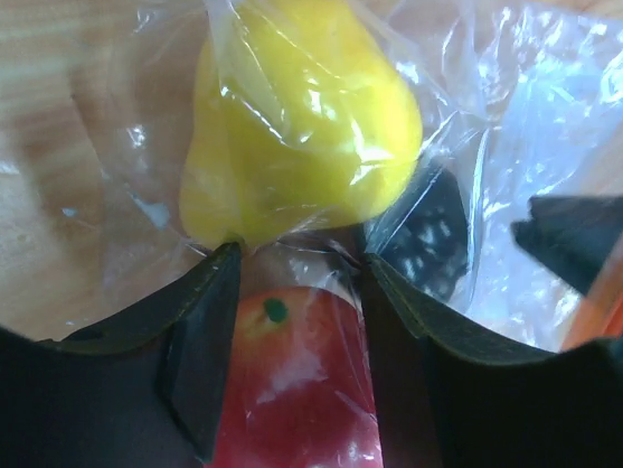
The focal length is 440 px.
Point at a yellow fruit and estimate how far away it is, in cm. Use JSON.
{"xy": [308, 131], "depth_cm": 11.2}
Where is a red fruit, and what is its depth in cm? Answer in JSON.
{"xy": [298, 411], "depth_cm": 11.3}
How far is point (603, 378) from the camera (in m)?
0.034
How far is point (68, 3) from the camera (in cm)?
13.4
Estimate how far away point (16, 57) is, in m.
0.130
